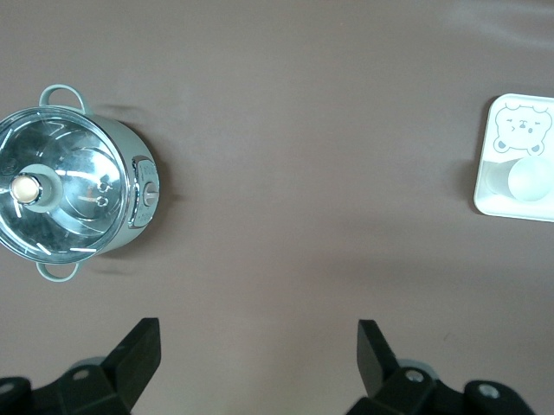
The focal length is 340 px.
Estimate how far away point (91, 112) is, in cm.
53.0
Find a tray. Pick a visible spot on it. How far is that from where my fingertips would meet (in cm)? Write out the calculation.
Where the fingertips would meet: pixel (258, 337), depth ≈ 16.4 cm
Tray: pixel (481, 194), depth ≈ 61.7 cm
Ahead = object depth - fingertip depth = 61.7 - 16.4 = 45.3 cm
Right of the fingertips ≈ 38.5 cm
Down from the fingertips ≈ -9.2 cm
Distance = √(ahead² + right² + down²) = √(45.3² + 38.5² + (-9.2)²) = 60.2 cm
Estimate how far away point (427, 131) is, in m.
0.62
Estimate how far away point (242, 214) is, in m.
0.64
